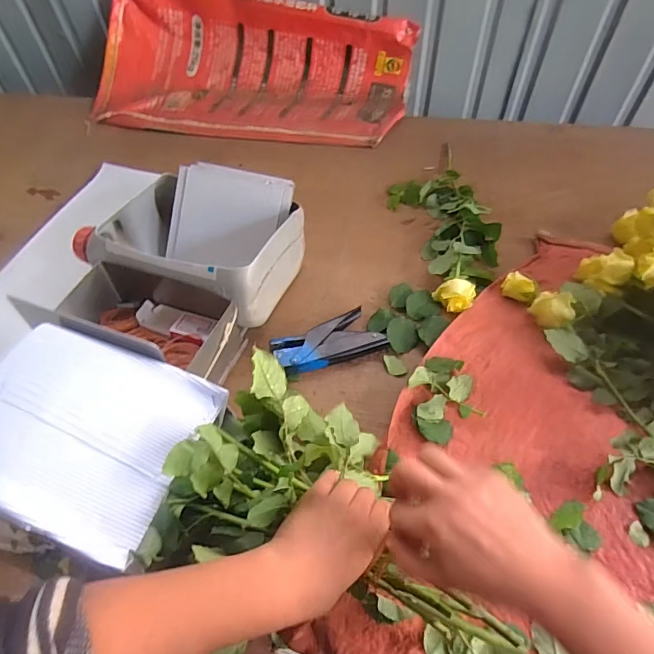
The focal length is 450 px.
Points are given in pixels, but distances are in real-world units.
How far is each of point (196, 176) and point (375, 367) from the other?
37.8 centimetres

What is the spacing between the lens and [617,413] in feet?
1.811

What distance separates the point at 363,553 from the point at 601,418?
365 millimetres

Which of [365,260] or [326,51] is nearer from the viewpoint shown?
[365,260]

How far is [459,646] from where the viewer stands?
1.342ft

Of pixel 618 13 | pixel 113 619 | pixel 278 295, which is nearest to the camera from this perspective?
pixel 113 619

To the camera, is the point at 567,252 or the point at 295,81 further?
the point at 295,81

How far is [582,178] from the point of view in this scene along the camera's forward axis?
809 mm

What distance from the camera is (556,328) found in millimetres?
599

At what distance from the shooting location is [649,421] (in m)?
0.536

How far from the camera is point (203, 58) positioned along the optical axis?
3.526ft

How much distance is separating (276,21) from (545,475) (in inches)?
41.26

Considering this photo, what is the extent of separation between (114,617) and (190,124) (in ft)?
3.121

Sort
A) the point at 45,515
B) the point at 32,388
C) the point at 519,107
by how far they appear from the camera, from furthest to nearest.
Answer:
the point at 519,107, the point at 32,388, the point at 45,515

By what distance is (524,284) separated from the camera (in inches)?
24.84

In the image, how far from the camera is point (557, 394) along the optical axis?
57.2 cm

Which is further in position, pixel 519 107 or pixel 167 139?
pixel 519 107

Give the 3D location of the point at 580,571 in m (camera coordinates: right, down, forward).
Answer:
(0.145, 0.141, 0.269)

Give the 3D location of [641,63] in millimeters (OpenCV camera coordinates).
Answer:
(663, -558, 1010)

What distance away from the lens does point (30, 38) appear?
1.165 metres

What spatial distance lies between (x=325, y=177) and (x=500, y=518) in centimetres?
69.4

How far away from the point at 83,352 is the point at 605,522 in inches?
21.71

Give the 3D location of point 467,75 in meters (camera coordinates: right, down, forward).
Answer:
(0.319, -0.579, 1.072)
